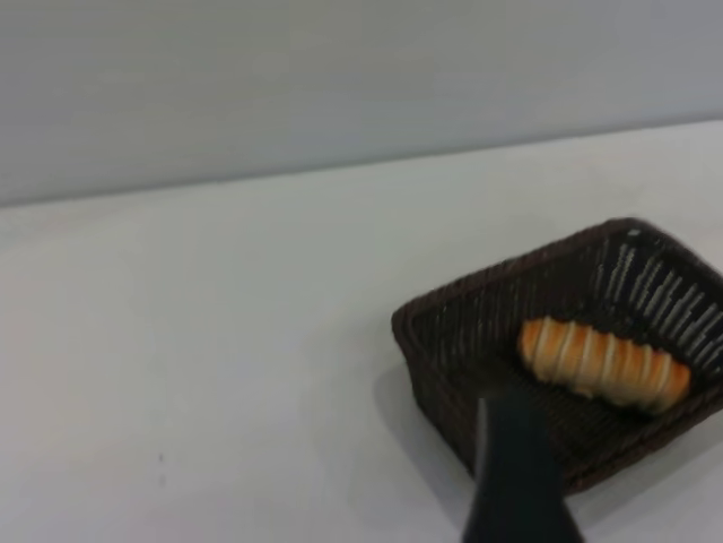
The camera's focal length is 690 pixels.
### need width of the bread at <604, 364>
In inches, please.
2.4 in

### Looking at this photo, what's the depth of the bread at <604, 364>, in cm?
60.3 cm

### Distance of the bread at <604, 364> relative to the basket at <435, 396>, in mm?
164 mm

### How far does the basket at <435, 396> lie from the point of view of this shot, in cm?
54.4 cm

